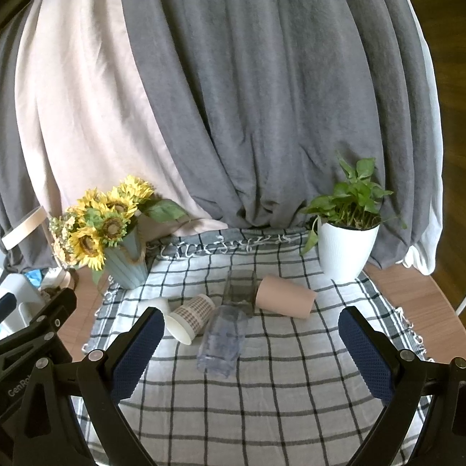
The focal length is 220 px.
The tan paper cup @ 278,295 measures 6.6 cm across.
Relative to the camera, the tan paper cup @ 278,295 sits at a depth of 40.4 cm.
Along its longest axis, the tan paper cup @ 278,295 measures 10.6 cm.
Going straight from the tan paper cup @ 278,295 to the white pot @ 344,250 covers 16.2 cm.
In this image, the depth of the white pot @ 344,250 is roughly 42.1 cm.
